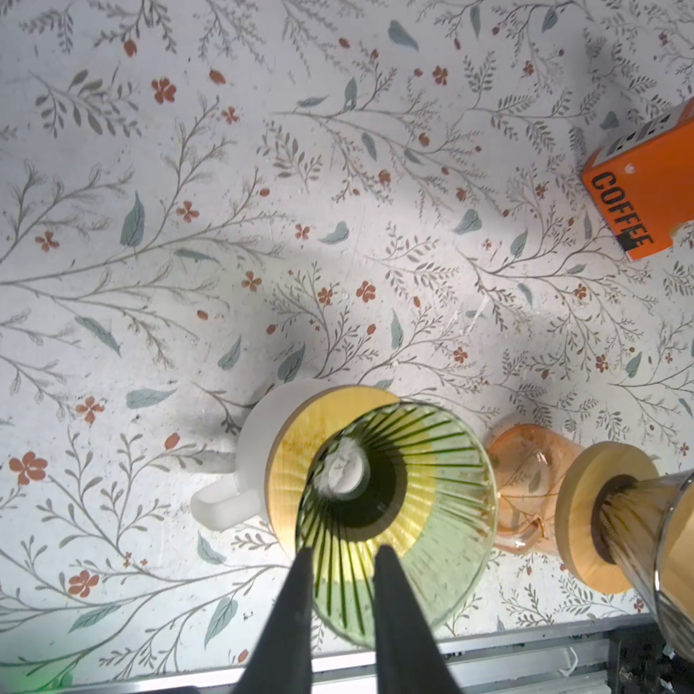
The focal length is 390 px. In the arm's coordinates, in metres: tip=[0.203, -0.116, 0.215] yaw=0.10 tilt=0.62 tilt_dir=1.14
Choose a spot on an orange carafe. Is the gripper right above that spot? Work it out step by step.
Orange carafe: pixel (521, 475)
Where the gripper would land: (265, 468)
Error right in the picture: about 0.258 m
Error up in the picture: about -0.047 m
Picture right, in the arm's axes = (cos(yaw), sin(yaw)) = (cos(0.10), sin(0.10)) = (0.995, 0.100)
Picture up, in the arm's axes = (-sin(yaw), cos(yaw)) = (-0.100, 0.995)
Move = error right * picture right + error up * picture up = 0.258 * (0.995, 0.100) + (-0.047) * (-0.100, 0.995) = (0.261, -0.021) m
New position = tip + move = (0.203, -0.116) + (0.261, -0.021) = (0.464, -0.137) m
Length of the move = sqrt(0.261^2 + (-0.021)^2) = 0.262 m
Lined up (within 0.02 m)? 0.262 >= 0.02, so no
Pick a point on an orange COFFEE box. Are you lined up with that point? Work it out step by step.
Orange COFFEE box: pixel (653, 174)
Where the gripper would land: (265, 468)
Error right in the picture: about 0.359 m
Error up in the picture: about 0.215 m
Picture right, in the arm's axes = (cos(yaw), sin(yaw)) = (cos(0.10), sin(0.10)) = (0.995, 0.100)
Picture up, in the arm's axes = (-sin(yaw), cos(yaw)) = (-0.100, 0.995)
Move = error right * picture right + error up * picture up = 0.359 * (0.995, 0.100) + 0.215 * (-0.100, 0.995) = (0.336, 0.250) m
New position = tip + move = (0.203, -0.116) + (0.336, 0.250) = (0.539, 0.134) m
Length of the move = sqrt(0.336^2 + 0.250^2) = 0.419 m
Lined up (within 0.02 m)? 0.419 >= 0.02, so no
